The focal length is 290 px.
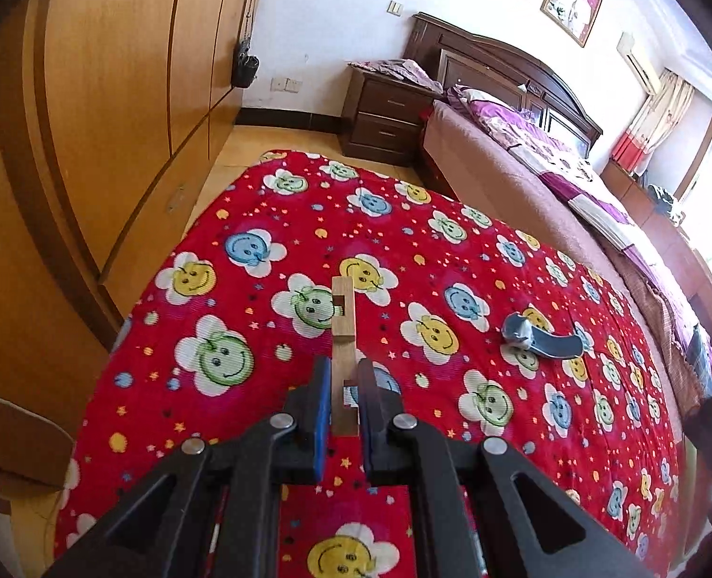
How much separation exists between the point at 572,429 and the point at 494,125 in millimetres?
1460

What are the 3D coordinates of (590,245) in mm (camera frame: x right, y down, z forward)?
(748, -138, 697)

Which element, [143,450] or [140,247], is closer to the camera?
[143,450]

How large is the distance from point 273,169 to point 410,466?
0.246 m

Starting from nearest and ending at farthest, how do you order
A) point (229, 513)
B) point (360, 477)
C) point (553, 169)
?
point (229, 513)
point (360, 477)
point (553, 169)

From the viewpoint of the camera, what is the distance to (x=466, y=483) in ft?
0.210

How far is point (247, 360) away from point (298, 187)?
15.6 cm

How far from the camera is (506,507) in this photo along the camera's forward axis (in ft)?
0.145

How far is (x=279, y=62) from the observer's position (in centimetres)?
127.5

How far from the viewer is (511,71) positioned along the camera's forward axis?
1.387 m

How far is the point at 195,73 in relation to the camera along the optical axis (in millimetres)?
555

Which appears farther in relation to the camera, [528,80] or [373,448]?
[528,80]

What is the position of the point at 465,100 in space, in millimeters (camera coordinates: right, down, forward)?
(603, -1023, 1256)

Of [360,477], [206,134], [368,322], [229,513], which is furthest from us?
[206,134]

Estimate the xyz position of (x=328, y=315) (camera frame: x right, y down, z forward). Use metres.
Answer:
(-0.015, 0.014, 0.159)

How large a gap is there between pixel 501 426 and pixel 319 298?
0.130 meters

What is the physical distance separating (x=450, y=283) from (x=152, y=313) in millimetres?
193

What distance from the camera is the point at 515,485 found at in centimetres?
5.4

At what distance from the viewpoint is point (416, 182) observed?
1.518 meters

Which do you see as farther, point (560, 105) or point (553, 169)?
point (560, 105)

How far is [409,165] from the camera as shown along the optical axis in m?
1.597

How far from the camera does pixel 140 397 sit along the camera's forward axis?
9.9 cm

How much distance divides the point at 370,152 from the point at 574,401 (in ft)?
5.317
